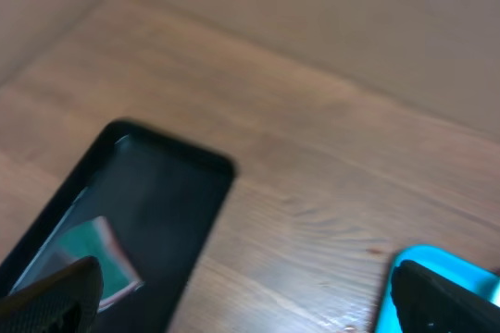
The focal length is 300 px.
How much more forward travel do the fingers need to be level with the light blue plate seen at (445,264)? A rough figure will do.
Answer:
about 214 mm
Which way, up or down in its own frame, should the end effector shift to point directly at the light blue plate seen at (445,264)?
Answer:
down
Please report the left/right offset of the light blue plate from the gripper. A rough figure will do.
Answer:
249 mm to the right
